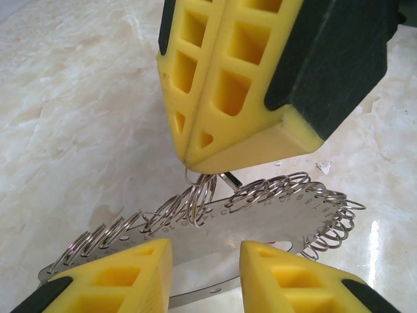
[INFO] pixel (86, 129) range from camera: 30.4 cm
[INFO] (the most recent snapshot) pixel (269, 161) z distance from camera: 7.6 cm
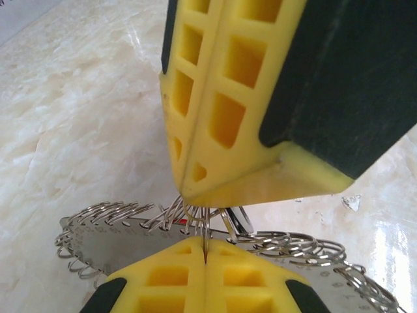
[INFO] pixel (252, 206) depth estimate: 22.6 cm
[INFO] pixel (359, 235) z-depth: 19.8 cm
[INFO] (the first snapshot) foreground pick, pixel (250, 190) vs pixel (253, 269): pixel (253, 269)
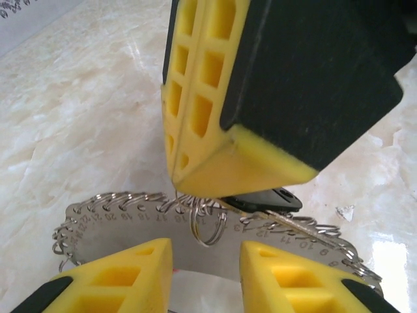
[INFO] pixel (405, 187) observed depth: 22.0 cm
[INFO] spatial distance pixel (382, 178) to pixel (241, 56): 23.9 cm
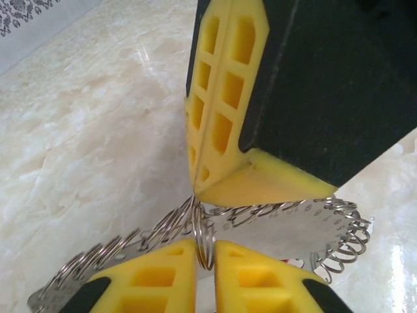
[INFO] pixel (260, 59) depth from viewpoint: 5.0 cm
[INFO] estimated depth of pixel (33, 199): 27.3 cm
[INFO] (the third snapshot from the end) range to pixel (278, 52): 3.9 cm
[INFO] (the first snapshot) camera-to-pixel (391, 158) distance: 24.2 cm
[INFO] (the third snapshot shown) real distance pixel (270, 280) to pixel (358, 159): 22.4 cm
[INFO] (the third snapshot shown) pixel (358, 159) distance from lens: 24.3 cm
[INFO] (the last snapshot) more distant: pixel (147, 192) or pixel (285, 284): pixel (147, 192)
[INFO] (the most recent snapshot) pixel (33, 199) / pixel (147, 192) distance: 12.9 cm
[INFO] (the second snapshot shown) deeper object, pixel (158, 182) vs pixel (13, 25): pixel (13, 25)
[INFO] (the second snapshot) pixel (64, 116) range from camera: 33.0 cm
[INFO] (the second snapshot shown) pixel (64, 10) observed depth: 52.7 cm
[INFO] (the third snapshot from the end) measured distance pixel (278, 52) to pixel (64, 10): 64.4 cm
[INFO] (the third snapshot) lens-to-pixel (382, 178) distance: 22.8 cm
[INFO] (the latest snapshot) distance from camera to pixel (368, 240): 19.3 cm
